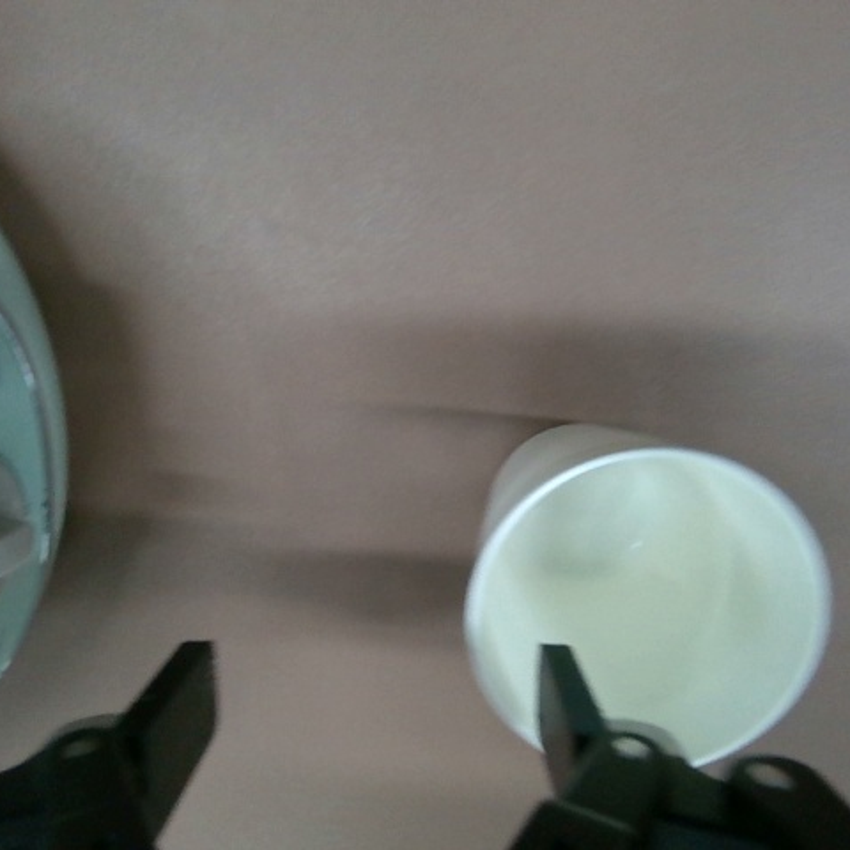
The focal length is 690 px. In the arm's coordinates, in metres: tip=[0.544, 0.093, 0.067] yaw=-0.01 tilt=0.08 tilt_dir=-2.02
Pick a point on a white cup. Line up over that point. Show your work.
White cup: pixel (643, 553)
Spot straight below the gripper: (395, 577)
Offset right in the image ≈ 0.082 m
Offset up in the image ≈ 0.011 m
Image right, in the arm's axes = (cos(yaw), sin(yaw)) = (cos(-0.01), sin(-0.01)) = (1.000, -0.010)
Image up, in the arm's axes = (-sin(yaw), cos(yaw)) = (0.010, 1.000)
Move = offset right × image right + offset up × image up = 0.082 × (1.000, -0.010) + 0.011 × (0.010, 1.000) = (0.082, 0.010) m
New position = tip + move = (0.544, 0.093) + (0.082, 0.010) = (0.626, 0.103) m
Length of the move = √(0.082² + 0.010²) = 0.083 m
Lined up to begin with (within 0.02 m)? 0.083 ≥ 0.02, so no
